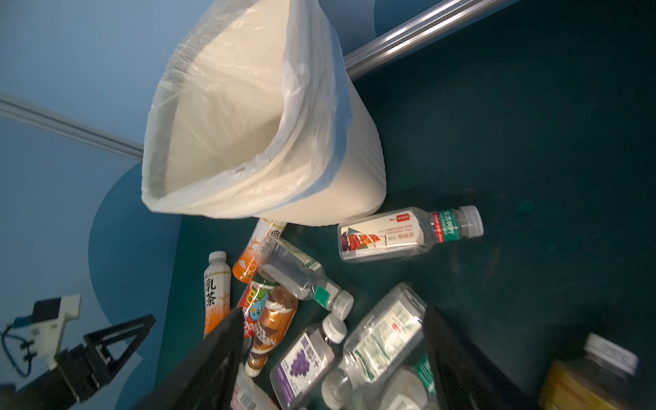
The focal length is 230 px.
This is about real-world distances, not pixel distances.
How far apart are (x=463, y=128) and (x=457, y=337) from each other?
38.0 cm

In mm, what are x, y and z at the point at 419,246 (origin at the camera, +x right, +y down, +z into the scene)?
(126, 76, 324)

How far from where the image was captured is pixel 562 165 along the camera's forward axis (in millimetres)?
304

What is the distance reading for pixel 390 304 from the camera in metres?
0.317

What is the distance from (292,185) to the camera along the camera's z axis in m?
0.220

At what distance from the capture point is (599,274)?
26.4 centimetres

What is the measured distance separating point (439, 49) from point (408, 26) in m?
0.089

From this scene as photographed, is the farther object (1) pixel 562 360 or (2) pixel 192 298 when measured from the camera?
(2) pixel 192 298

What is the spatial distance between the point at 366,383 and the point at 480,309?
0.605 ft

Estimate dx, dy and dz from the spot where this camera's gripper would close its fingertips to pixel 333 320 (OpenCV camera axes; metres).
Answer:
(0.008, 0.154, 0.286)

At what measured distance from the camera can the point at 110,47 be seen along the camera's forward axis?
429mm

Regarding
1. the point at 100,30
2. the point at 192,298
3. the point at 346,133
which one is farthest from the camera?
the point at 192,298

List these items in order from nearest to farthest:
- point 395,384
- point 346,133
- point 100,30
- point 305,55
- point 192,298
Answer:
point 305,55, point 346,133, point 395,384, point 100,30, point 192,298

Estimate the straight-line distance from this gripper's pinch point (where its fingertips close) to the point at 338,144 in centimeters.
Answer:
16.9

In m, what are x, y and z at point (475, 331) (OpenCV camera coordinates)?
(0.195, 0.179, 0.308)

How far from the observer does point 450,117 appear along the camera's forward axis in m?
0.397

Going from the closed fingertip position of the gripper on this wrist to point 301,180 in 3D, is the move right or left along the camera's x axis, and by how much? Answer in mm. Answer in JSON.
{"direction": "left", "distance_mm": 25}

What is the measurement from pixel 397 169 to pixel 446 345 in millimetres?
369

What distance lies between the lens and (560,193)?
0.298 metres

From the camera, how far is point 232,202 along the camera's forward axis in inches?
8.66

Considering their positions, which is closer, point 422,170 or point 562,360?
point 562,360

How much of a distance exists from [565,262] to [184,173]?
1.603ft

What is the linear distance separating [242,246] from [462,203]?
498 millimetres

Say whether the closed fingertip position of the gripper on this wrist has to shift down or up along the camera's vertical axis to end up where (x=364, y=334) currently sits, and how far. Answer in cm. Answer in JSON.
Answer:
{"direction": "down", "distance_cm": 14.7}

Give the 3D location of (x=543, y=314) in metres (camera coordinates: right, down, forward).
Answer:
(0.259, 0.143, 0.279)

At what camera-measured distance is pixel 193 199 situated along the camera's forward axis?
0.212m
